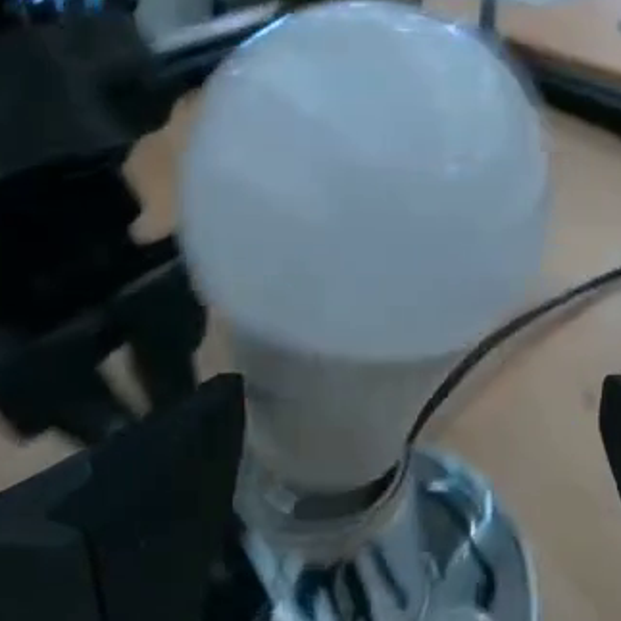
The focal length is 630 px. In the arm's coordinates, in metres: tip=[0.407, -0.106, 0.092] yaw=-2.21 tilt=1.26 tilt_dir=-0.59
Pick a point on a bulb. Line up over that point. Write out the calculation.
Bulb: pixel (366, 183)
Going straight down, the gripper lands at: (422, 390)
Error right in the picture ≈ -0.004 m
Error up in the picture ≈ 0.004 m
Picture right, in the arm's axes = (cos(yaw), sin(yaw)) = (cos(-2.21), sin(-2.21)) = (-0.597, -0.803)
Picture up, in the arm's axes = (-sin(yaw), cos(yaw)) = (0.803, -0.597)
Move = error right × picture right + error up × picture up = -0.004 × (-0.597, -0.803) + 0.004 × (0.803, -0.597) = (0.006, 0.001) m
Target = tip + move = (0.407, -0.106) + (0.006, 0.001) = (0.413, -0.105) m
Distance to move = √(0.006² + 0.001²) = 0.006 m
Already lined up (within 0.02 m)? 0.006 < 0.02, so yes
